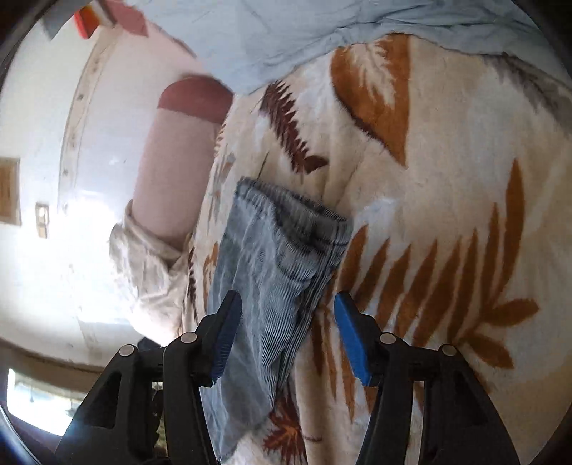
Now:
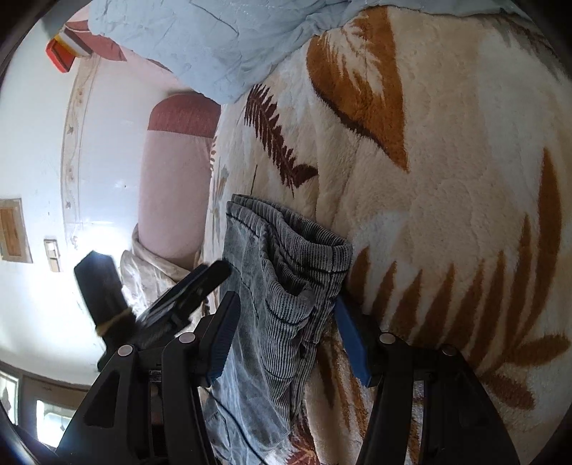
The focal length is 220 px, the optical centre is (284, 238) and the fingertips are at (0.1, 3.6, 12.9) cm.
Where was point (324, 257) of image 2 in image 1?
[329, 230]
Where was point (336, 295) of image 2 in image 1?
[336, 265]
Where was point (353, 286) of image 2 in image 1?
[350, 257]
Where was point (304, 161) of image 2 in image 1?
[316, 152]
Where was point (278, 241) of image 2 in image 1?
[286, 216]
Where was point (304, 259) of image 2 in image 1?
[312, 230]
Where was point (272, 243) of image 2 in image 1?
[281, 218]
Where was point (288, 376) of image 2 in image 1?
[283, 340]
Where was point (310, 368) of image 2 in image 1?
[303, 335]
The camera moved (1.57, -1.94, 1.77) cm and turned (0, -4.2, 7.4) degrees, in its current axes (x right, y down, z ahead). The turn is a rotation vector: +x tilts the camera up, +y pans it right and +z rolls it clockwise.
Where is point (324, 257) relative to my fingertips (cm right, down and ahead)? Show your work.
Match in image 1: (329, 230)
Lens distortion: small
Without the rotation = (329, 230) rotated by (0, 4.2, -7.4) degrees = (345, 223)
Parallax in y = 223 − 257 = -34 px
Pixels from centre = 223 − 238 = -15 px
Depth = (focal length × move down − pixels from centre × move ahead) ÷ parallax = (220 × (-1.94) − (-15) × 1.77) ÷ (-34) = (-426.8 − (-26.55)) ÷ (-34) = -400.25 ÷ (-34) = 11.8 cm
Right of the camera = (x − centre x) × depth ÷ focal length = (324 − 284) × 11.8 ÷ 220 = 2.1 cm
Down from the camera = (y − centre y) × depth ÷ focal length = (257 − 238) × 11.8 ÷ 220 = 1.0 cm
Offset = (right, down, depth) − fingertips = (2.1, 1.0, 11.8) − (0.1, 3.6, 12.9) = (2.0, -2.6, -1.1) cm
Between the fingers? no
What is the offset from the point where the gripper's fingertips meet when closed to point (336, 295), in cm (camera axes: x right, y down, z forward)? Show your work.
Match in image 1: (336, 265)
Lens distortion: small
Without the rotation = (336, 265) rotated by (0, 4.2, -7.4) degrees = (356, 257)
Parallax in y = 257 − 295 = -38 px
Pixels from centre = 257 − 238 = 19 px
Depth = (focal length × move down − pixels from centre × move ahead) ÷ parallax = (220 × (-1.94) − 19 × 1.77) ÷ (-38) = (-426.8 − 33.63) ÷ (-38) = -460.43 ÷ (-38) = 12.1 cm
Right of the camera ≈ 3.0 cm
Down from the camera ≈ 3.2 cm
Offset = (right, down, depth) − fingertips = (3.0, 3.2, 12.1) − (0.1, 3.6, 12.9) = (2.9, -0.4, -0.8) cm
Between the fingers? maybe
